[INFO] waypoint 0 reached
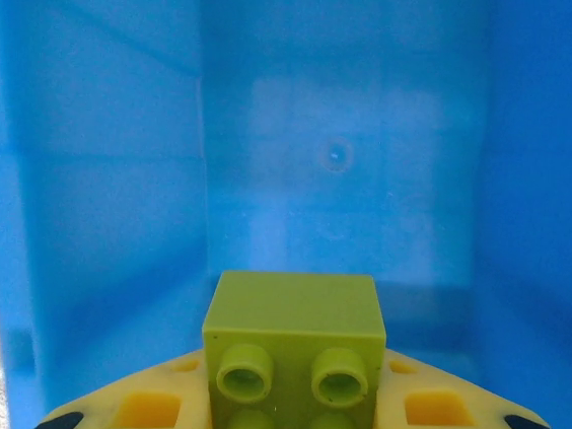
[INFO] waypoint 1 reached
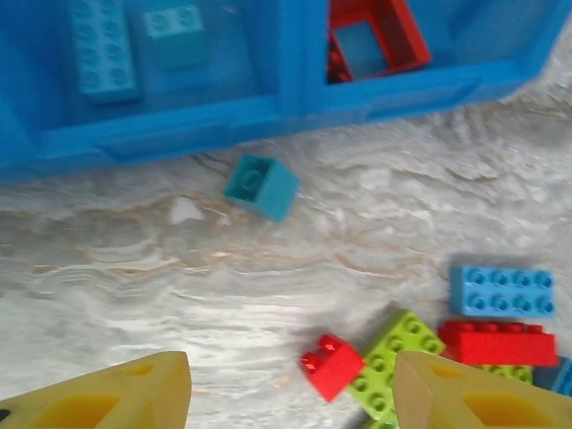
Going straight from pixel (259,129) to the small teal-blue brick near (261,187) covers 3.4 cm.
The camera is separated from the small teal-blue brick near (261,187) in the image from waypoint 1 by 24.1 cm.
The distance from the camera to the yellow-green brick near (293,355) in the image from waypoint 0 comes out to 6.7 cm.
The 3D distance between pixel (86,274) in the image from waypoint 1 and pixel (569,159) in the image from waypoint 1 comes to 35.5 cm.
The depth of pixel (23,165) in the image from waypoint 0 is 8.9 cm.
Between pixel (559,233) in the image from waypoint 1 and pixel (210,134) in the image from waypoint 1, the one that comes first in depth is pixel (210,134) in the image from waypoint 1.
